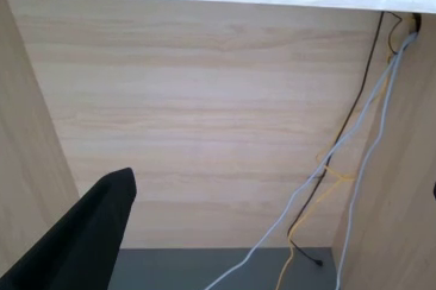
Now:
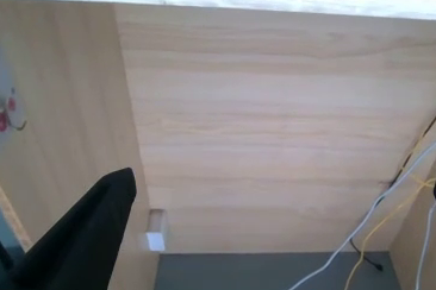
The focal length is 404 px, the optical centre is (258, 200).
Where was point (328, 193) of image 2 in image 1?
[257, 187]
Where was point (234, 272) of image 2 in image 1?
[172, 266]
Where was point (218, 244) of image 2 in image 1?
[157, 238]
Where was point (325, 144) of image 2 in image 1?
[245, 138]
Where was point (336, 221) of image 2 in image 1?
[272, 216]
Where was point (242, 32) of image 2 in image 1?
[140, 25]
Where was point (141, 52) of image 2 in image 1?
[43, 45]
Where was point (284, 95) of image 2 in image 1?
[194, 88]
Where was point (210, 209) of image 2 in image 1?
[142, 202]
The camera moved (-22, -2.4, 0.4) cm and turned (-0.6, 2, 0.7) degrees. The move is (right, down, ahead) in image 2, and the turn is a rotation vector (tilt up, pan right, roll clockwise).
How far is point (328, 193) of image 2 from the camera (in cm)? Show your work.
In image 1: (257, 187)
Lens distortion: small
Corrected for the turn = (257, 187) rotated by (0.6, -2, -0.7) degrees = (243, 183)
Shift in x = 243 − 328 = -85 px
Pixels from centre = 243 − 258 = -15 px
Depth = (focal length × move right − pixels from centre × move ahead) ÷ shift = (404 × (-22) − (-15) × 0.4) ÷ (-85) = (-8888 − (-6)) ÷ (-85) = -8882 ÷ (-85) = 104.5 cm
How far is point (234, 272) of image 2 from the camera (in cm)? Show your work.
In image 1: (172, 266)
Lens distortion: small
Corrected for the turn = (172, 266) rotated by (0.6, -2, -0.7) degrees = (158, 263)
Shift in x = 158 − 234 = -76 px
Pixels from centre = 158 − 258 = -100 px
Depth = (focal length × move right − pixels from centre × move ahead) ÷ shift = (404 × (-22) − (-100) × 0.4) ÷ (-76) = (-8888 − (-40)) ÷ (-76) = -8848 ÷ (-76) = 116.4 cm
